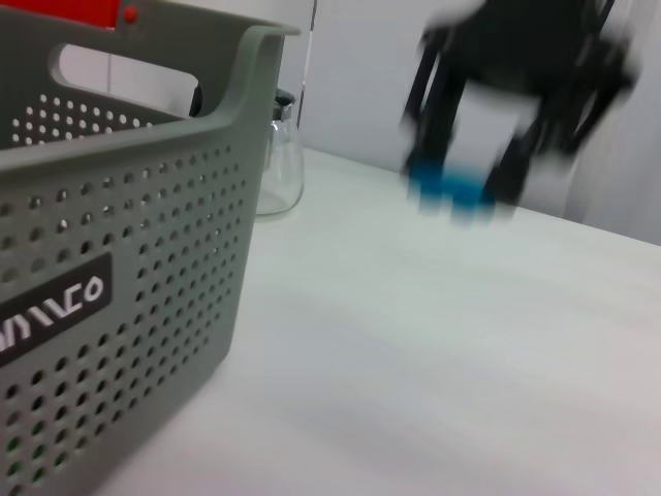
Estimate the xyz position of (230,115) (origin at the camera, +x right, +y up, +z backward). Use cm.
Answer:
(-3.9, 5.8, -26.8)

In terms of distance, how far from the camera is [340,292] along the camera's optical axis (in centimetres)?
48.6

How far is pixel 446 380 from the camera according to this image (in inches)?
15.57

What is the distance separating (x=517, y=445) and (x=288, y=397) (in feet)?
0.421

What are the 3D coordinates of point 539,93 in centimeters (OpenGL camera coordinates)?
(9.6, 7.1, -28.2)

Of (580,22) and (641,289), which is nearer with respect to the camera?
(580,22)

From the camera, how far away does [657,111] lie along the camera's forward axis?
0.791 m

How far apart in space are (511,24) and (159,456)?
0.251 meters

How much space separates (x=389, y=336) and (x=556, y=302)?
0.609 ft

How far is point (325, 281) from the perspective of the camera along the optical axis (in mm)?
501

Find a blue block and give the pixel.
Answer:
(448,191)

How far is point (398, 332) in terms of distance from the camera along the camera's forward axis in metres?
0.443

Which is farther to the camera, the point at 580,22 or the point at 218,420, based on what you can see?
the point at 218,420

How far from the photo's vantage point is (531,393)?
39.9 centimetres

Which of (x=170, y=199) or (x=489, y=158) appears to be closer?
(x=170, y=199)

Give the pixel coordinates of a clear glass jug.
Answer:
[280,165]

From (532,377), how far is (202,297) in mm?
233

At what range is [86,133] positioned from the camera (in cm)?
40.5

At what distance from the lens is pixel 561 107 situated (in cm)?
28.1
